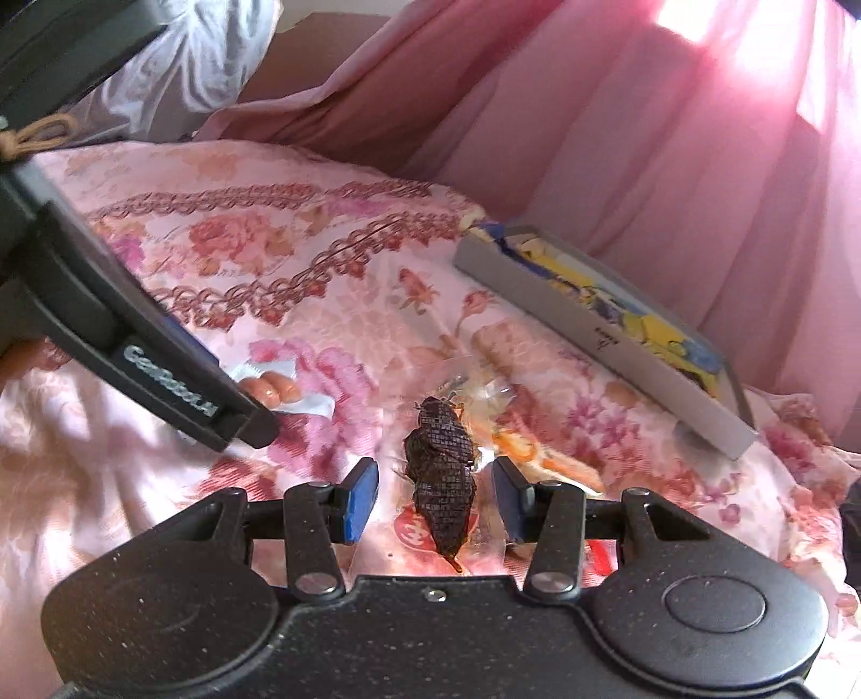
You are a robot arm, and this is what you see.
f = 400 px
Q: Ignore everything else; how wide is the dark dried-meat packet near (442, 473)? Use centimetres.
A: 2.2 cm
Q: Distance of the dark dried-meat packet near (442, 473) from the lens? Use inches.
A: 5.3 in
